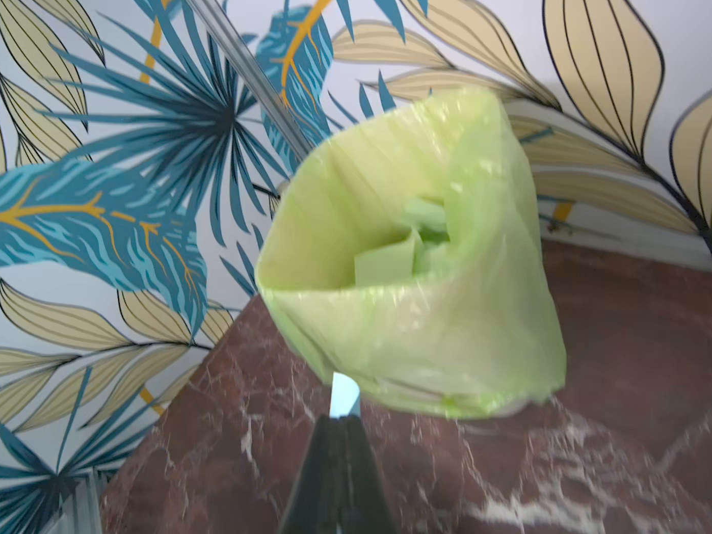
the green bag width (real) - 20.2cm
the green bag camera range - 21.6cm
